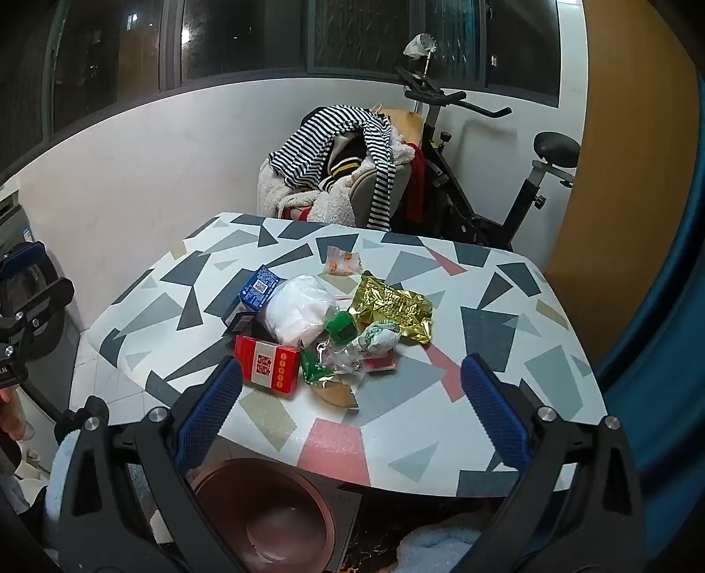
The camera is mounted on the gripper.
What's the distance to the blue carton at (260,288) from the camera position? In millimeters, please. 390 millimeters
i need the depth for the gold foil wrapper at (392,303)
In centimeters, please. 41.1 centimeters
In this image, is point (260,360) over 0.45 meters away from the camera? no
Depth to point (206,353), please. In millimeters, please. 369 millimeters
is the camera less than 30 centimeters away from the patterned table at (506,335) no
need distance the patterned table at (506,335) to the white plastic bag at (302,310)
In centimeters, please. 33.7 centimeters
